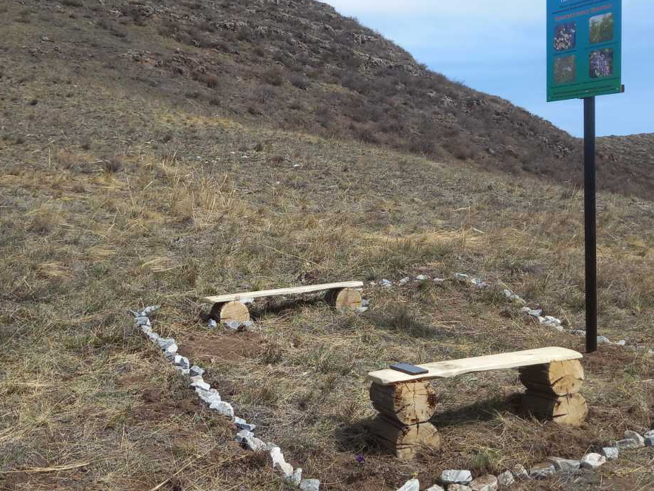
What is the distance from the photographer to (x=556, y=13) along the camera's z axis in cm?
630

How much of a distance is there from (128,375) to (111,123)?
439 inches

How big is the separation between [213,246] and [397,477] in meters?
5.27

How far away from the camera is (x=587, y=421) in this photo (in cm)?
496

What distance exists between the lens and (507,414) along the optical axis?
5.01m

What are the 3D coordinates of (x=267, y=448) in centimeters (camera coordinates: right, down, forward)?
(-35, 117, 422)

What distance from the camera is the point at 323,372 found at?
5.60 m

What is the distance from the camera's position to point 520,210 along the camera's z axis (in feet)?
43.3

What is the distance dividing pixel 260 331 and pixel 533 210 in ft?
27.3

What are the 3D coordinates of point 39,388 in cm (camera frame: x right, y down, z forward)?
(-198, 98, 495)

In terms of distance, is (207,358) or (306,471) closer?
(306,471)

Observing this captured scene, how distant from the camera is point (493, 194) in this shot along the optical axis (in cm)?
1465

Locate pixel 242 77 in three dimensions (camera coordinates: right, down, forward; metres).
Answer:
(-2.82, -5.62, 23.43)

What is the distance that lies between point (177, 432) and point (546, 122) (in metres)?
30.5

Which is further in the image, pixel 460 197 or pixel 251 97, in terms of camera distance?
pixel 251 97

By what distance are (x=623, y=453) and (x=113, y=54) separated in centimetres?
2033

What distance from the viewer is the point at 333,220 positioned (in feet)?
34.8

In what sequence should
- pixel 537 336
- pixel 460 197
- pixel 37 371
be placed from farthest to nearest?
pixel 460 197 → pixel 537 336 → pixel 37 371

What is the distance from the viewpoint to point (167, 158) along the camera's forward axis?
13.2 meters

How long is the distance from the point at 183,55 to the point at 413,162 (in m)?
10.0

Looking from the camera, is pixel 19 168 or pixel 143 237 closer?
pixel 143 237

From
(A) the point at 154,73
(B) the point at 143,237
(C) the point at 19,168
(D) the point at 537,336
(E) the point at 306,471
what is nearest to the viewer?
(E) the point at 306,471

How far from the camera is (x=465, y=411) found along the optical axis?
5.10m
